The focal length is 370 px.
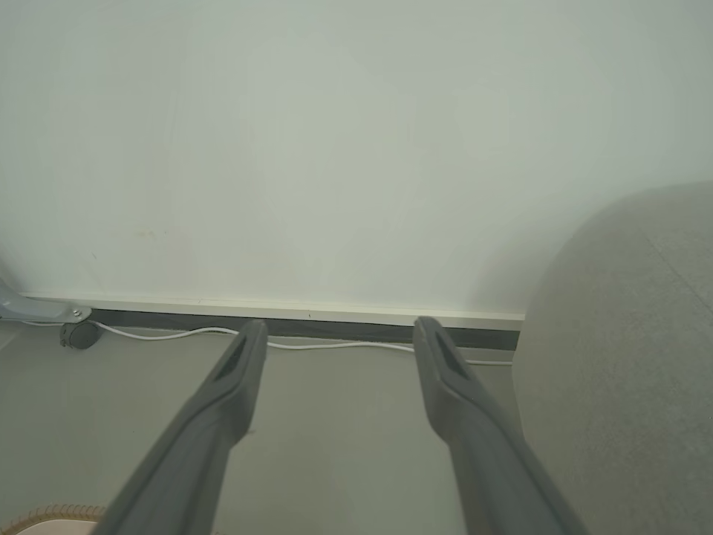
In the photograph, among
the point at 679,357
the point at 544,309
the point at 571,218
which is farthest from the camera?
the point at 571,218

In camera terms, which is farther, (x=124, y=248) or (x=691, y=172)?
(x=124, y=248)

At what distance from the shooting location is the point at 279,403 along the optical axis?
1.812 ft

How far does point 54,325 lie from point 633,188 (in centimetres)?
105.5

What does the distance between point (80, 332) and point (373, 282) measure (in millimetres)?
580

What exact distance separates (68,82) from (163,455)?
59.0cm

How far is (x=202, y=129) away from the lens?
1.567 feet

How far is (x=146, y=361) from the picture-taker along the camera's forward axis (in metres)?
0.641

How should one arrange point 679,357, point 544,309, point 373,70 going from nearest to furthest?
point 679,357 → point 544,309 → point 373,70

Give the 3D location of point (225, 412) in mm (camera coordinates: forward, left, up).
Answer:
(76, 29, -32)

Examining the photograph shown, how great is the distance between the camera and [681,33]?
36.2 cm

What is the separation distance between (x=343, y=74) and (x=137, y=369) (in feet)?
1.933

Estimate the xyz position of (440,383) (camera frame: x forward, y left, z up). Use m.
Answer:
(0.083, -0.019, -0.027)

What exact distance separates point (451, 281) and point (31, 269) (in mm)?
801

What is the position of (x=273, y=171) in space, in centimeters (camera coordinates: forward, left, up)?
(50.0, 11.3, 13.0)

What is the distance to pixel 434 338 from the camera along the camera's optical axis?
9.7 cm

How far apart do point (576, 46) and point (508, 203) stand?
175 mm

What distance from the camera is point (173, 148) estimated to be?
1.631ft

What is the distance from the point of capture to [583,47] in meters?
0.381

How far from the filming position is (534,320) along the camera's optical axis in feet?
1.265

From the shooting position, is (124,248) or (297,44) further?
(124,248)

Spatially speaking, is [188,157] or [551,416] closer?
[551,416]

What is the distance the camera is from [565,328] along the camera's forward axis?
1.019 ft
